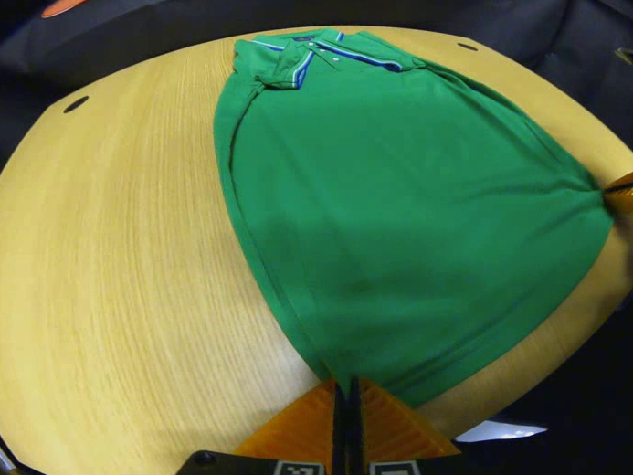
Which object has the greater depth, the spot at pixel (510, 226) or the spot at pixel (163, 79)? Answer in JSON.
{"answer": "spot at pixel (163, 79)"}
Figure out whether the spot at pixel (291, 336) or the spot at pixel (332, 401) is nearer the camera. Answer in JSON.
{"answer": "spot at pixel (332, 401)"}
does the spot at pixel (243, 58) sit further than 0.1 m away from the lens
Answer in JSON.
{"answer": true}
When you look at this photo, can you tell me which of the two, the spot at pixel (210, 290) or the spot at pixel (480, 193), is positioned farther away from the camera that took it? Answer in JSON.
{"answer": "spot at pixel (480, 193)"}
Give me the direct distance from the spot at pixel (480, 193) to the spot at pixel (210, 290). (Unit: m) Answer in JSON.
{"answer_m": 0.189}
